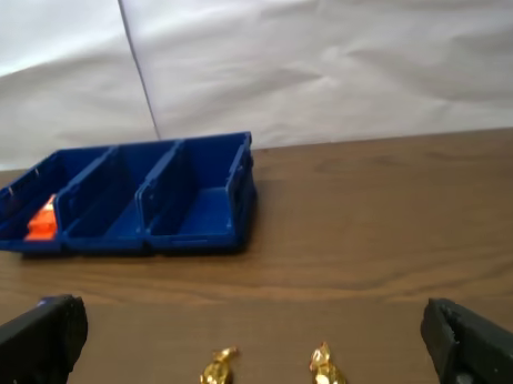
**Question:** Looking down from my wrist, is the blue tray at (154, 196) off to my left?
**Answer:** Yes.

**Question:** The gold candy at (318, 365), left of the hand or right of it?
**Answer:** right

**Question:** Up or down in the image to point at the gold candy at (318, 365)?
**Answer:** down

